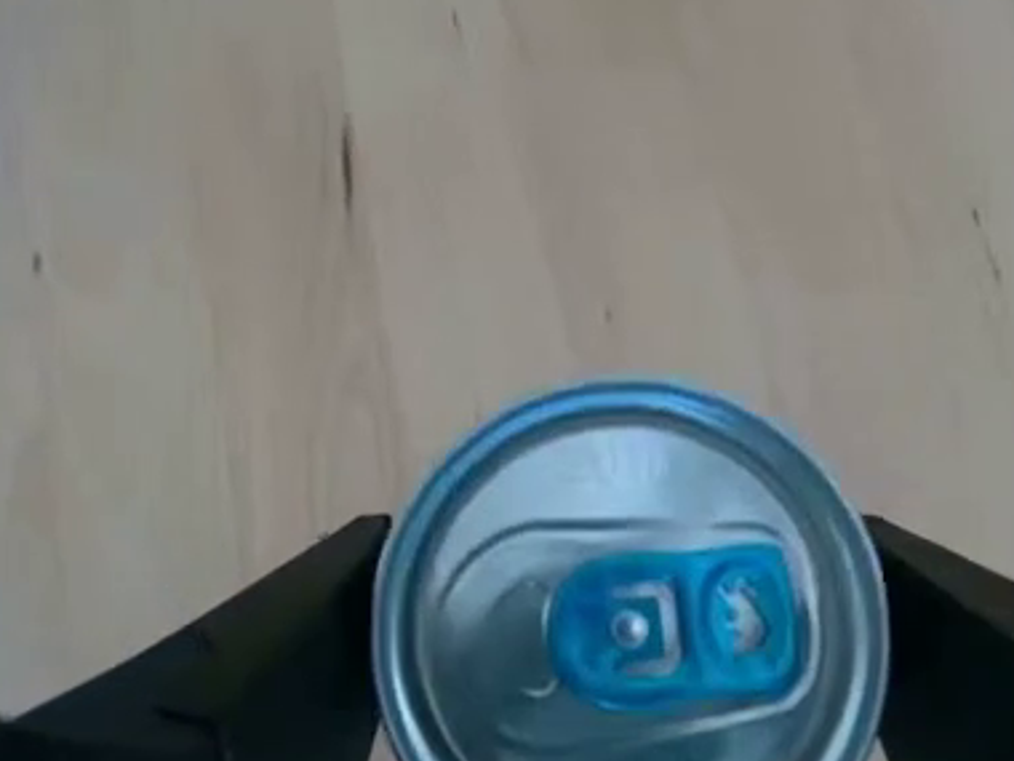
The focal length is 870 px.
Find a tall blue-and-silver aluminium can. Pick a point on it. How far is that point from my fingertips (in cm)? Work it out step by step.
Where the fingertips would meet: pixel (623, 572), depth ≈ 10.9 cm
Tall blue-and-silver aluminium can: pixel (633, 599), depth ≈ 8.6 cm
Ahead = object depth − fingertip depth = 8.6 − 10.9 = -2.3 cm
Right of the fingertips ≈ -0.1 cm
Down from the fingertips ≈ -0.1 cm
Total distance = √(ahead² + right² + down²) = √((-2.3)² + (-0.1)² + (-0.1)²) = 2.3 cm
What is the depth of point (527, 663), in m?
0.087
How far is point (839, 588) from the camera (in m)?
0.088
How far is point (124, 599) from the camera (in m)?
0.219
